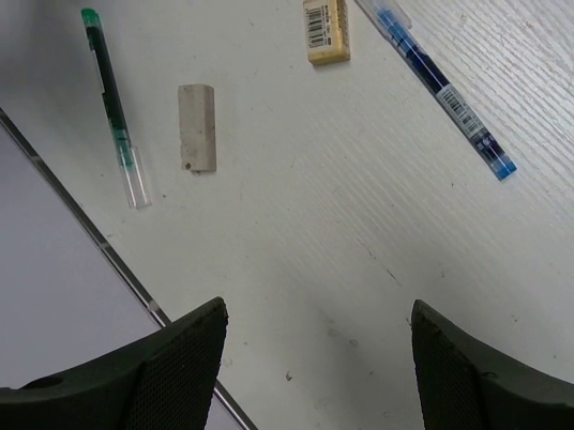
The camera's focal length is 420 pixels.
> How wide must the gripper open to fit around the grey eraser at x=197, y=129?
roughly 0.023 meters
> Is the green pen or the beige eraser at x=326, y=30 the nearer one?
the beige eraser
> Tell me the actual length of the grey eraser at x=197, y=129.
roughly 0.055 meters
